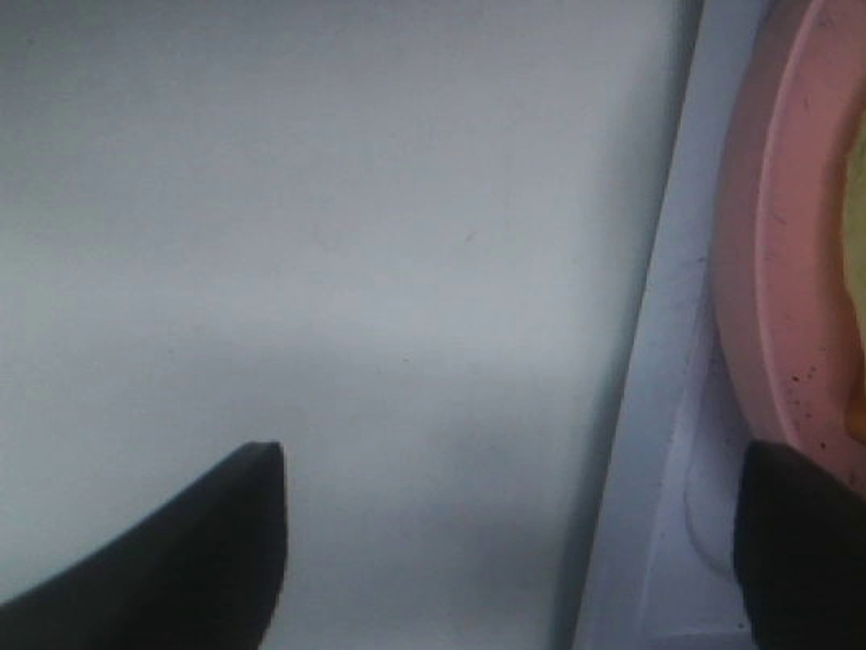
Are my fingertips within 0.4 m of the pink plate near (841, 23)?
yep
